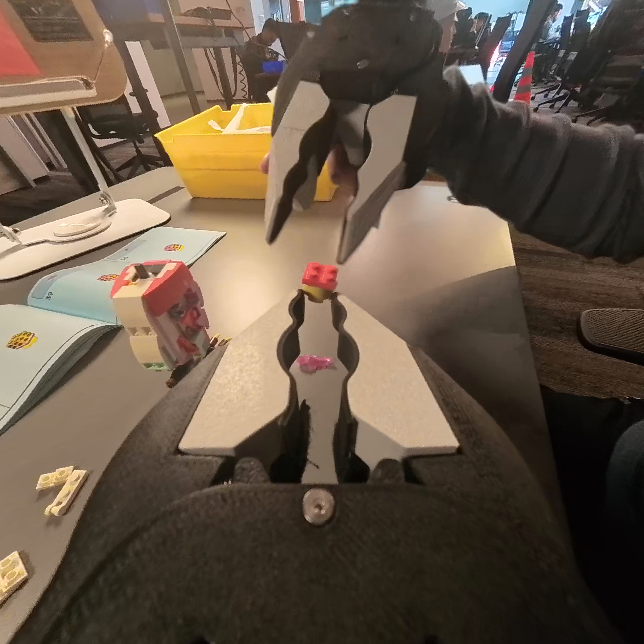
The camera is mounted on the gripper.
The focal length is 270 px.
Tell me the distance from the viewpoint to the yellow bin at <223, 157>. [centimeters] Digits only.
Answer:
42.5
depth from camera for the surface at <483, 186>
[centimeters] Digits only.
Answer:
25.1
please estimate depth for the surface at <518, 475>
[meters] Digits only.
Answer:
0.059
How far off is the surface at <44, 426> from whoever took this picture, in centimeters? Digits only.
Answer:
18.8
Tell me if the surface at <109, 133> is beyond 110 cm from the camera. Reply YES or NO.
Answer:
YES
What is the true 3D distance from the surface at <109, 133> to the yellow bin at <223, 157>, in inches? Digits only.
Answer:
127.6
